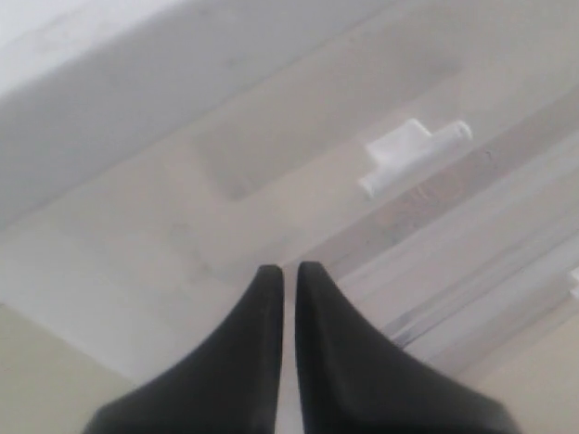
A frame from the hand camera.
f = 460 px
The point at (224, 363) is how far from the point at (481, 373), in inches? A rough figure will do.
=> I get 9 in.
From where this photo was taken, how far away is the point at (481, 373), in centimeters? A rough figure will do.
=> Roughly 26 cm from the viewpoint.
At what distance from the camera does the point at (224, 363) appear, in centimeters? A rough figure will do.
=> 7 cm from the camera.
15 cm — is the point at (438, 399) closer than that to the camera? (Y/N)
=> Y
